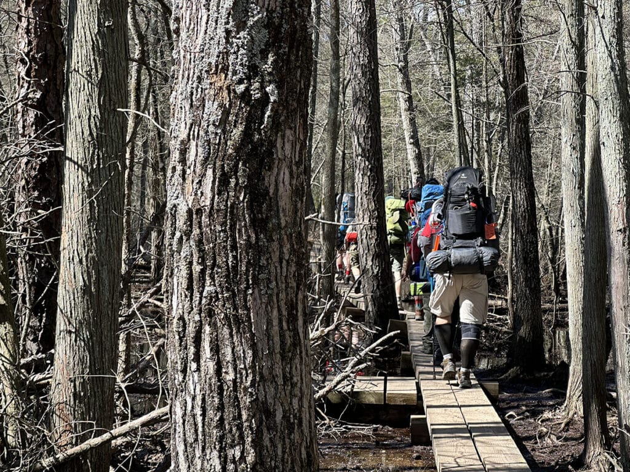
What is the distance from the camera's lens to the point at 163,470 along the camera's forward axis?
4.85 m

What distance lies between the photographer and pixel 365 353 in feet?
20.6

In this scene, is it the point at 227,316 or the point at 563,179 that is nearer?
the point at 227,316

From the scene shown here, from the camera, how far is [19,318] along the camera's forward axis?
5.80 meters

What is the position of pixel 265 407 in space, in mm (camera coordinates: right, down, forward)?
(-183, 632, 2361)

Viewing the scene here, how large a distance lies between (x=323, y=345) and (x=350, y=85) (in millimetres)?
5199

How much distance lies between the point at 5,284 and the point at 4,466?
4.15 ft

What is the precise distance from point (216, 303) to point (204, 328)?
106 mm

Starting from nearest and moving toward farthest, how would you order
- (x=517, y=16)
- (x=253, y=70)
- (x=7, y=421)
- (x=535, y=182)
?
(x=253, y=70), (x=7, y=421), (x=517, y=16), (x=535, y=182)

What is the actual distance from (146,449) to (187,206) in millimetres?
4204

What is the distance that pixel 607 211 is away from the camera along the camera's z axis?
5.56m

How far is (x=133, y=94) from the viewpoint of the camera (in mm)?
8695

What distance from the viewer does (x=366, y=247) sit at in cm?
1025

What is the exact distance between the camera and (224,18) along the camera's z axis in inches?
91.0

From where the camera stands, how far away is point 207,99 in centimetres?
233

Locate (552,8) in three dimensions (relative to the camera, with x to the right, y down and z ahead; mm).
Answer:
(5290, -5058, 14234)

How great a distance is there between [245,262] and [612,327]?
434 cm

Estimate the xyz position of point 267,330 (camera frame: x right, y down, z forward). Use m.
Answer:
(-0.18, 0.35, 2.37)

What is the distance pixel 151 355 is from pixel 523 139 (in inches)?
266

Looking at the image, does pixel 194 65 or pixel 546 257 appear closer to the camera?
pixel 194 65

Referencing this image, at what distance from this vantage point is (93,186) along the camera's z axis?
474 centimetres

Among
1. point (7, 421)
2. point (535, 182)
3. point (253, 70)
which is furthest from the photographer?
point (535, 182)

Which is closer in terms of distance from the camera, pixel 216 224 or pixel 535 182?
pixel 216 224
